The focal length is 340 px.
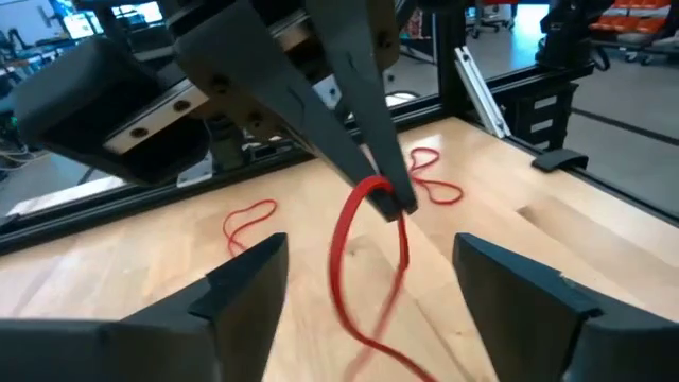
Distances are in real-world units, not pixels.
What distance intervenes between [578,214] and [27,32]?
5286 mm

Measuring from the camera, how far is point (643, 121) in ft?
6.526

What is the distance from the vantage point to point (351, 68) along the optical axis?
104 millimetres

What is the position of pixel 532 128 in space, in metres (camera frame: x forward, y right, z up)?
(0.607, 0.337, 0.116)

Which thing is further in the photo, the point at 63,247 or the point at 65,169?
the point at 65,169

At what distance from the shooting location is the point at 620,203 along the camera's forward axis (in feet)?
1.064

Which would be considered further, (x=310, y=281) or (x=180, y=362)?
(x=310, y=281)

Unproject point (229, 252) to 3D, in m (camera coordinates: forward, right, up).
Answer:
(0.372, -0.122, -0.062)

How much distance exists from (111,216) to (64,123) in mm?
424

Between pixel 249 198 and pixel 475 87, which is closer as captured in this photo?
pixel 249 198

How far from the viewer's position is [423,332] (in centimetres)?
25.0

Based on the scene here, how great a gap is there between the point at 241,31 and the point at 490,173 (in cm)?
36.8

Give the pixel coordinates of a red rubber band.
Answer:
[365, 249]

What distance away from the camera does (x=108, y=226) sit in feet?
1.522

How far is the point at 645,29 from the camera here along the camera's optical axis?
2681mm

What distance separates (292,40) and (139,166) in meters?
0.087

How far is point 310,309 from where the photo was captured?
0.942 feet

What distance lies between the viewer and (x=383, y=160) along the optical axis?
99 mm
